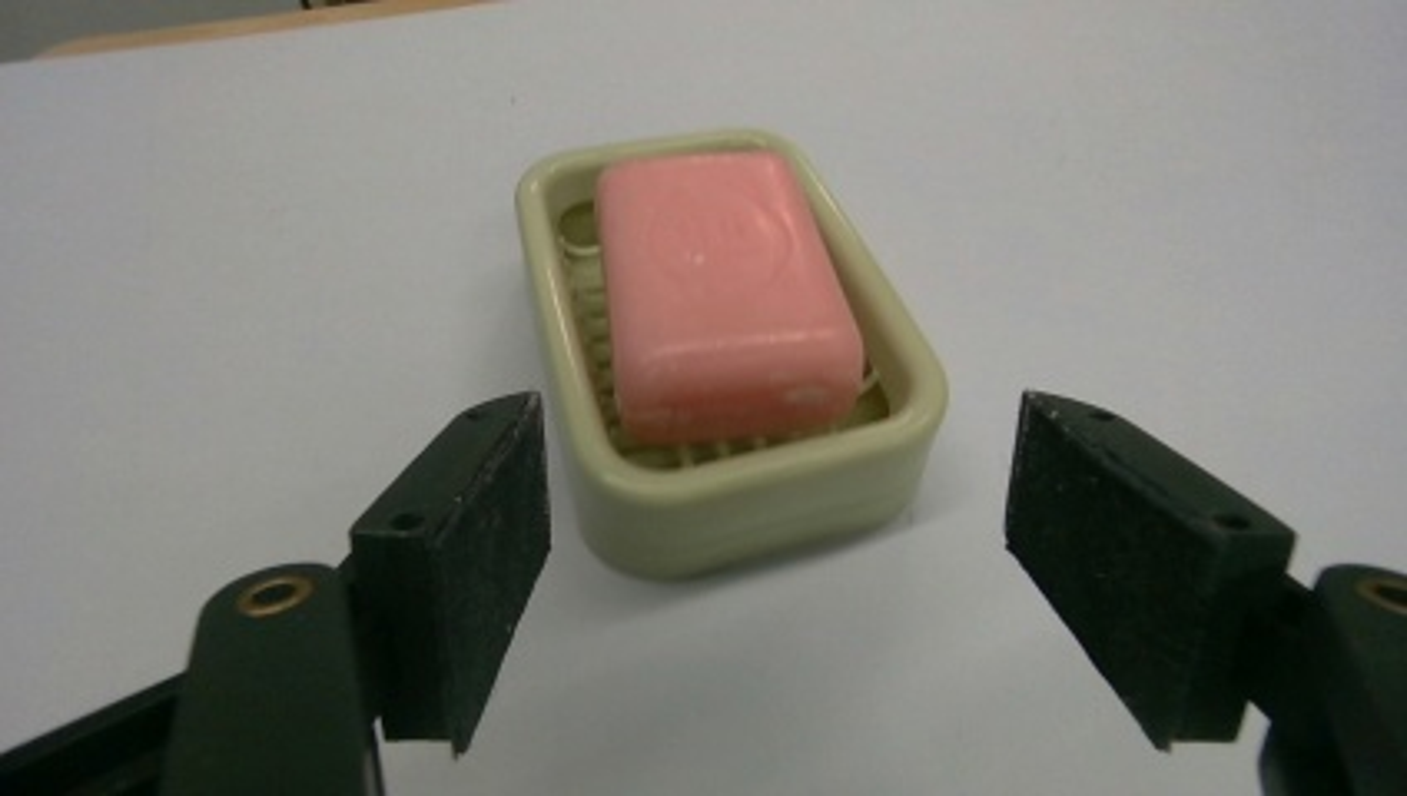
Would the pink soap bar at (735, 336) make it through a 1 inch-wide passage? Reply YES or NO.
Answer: NO.
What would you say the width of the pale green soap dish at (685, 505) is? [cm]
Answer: 9
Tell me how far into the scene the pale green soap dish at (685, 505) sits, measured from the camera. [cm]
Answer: 14
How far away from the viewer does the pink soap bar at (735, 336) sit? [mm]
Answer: 152
